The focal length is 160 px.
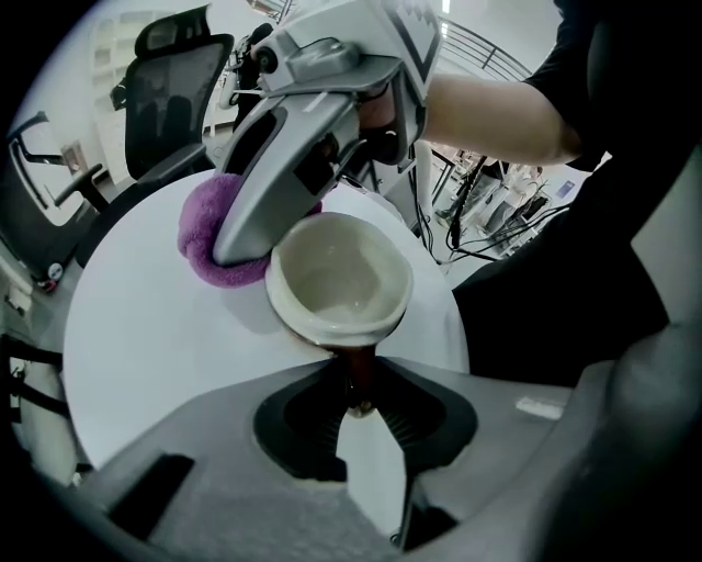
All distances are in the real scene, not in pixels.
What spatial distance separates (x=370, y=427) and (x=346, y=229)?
0.17 meters

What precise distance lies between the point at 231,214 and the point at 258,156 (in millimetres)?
31

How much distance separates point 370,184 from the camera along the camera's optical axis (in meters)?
0.13

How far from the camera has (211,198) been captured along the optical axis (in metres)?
0.07

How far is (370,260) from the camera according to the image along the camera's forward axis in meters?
0.13

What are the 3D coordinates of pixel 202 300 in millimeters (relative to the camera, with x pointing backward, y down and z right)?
(-111, 19, -131)

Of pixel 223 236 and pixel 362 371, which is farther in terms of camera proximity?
pixel 362 371

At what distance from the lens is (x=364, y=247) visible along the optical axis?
4.96 inches

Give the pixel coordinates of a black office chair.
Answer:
(165, 103)

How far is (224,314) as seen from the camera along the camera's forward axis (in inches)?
4.51

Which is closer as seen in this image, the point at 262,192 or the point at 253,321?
the point at 262,192

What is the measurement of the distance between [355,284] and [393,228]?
0.19m

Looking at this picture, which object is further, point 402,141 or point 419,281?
point 419,281

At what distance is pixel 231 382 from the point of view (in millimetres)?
94

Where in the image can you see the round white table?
(144, 340)

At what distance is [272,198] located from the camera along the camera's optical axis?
0.07 meters

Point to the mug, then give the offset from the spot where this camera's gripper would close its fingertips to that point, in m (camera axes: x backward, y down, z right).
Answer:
(340, 274), offset (-0.020, -0.056, -0.020)

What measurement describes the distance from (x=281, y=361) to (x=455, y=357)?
0.689 feet

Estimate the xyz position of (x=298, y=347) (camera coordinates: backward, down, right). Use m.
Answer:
(-0.126, 0.057, -0.047)

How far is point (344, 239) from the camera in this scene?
125 mm
